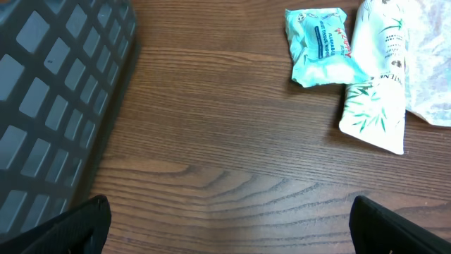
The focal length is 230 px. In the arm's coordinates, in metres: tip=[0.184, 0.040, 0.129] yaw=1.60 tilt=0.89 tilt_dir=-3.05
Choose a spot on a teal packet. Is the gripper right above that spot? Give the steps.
Teal packet: pixel (325, 66)
Going straight down, the gripper lands at: (236, 223)
Error right in the image ≈ 0.100 m
Error up in the image ≈ 0.157 m
Image right, in the arm's axes = (cos(yaw), sin(yaw)) = (cos(1.60), sin(1.60)) = (-0.029, 1.000)
Image up, in the arm's axes = (-sin(yaw), cos(yaw)) = (-1.000, -0.029)
Move = error right × image right + error up × image up = 0.100 × (-0.029, 1.000) + 0.157 × (-1.000, -0.029) = (-0.160, 0.095) m
Target = tip + move = (0.184, 0.040) + (-0.160, 0.095) = (0.024, 0.135) m
Length of the move = √((-0.160)² + 0.095²) = 0.186 m
Lined up (within 0.02 m)? 0.186 ≥ 0.02, so no
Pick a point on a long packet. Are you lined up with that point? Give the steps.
Long packet: pixel (373, 119)
Going straight down, the gripper lands at: (236, 223)
Error right in the image ≈ 0.138 m
Error up in the image ≈ 0.094 m
Image right, in the arm's axes = (cos(yaw), sin(yaw)) = (cos(1.60), sin(1.60)) = (-0.029, 1.000)
Image up, in the arm's axes = (-sin(yaw), cos(yaw)) = (-1.000, -0.029)
Move = error right × image right + error up × image up = 0.138 × (-0.029, 1.000) + 0.094 × (-1.000, -0.029) = (-0.098, 0.135) m
Target = tip + move = (0.184, 0.040) + (-0.098, 0.135) = (0.086, 0.175) m
Length of the move = √((-0.098)² + 0.135²) = 0.167 m
Lined up (within 0.02 m)? 0.167 ≥ 0.02, so no
